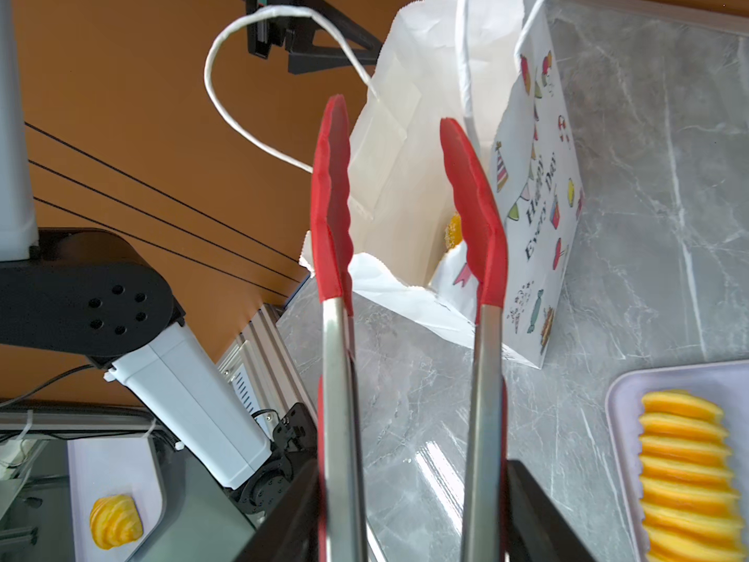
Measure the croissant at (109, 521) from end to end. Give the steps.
Actual span ≈ 8.6 cm
Opposite edges: (90, 528), (138, 513)
Apparent span = √((138 − 90)² + (528 − 513)²) = 50 px
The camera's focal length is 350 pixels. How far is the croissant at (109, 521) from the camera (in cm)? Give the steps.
Distance from the camera = focal length × actual span / apparent span = 350 × 8.6 / 50 = 60.2 cm
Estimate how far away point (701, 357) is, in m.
0.332
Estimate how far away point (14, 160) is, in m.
0.181
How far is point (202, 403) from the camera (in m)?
0.308
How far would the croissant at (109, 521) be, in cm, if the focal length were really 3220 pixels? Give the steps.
Distance from the camera = focal length × actual span / apparent span = 3220 × 8.6 / 50 = 553.8 cm
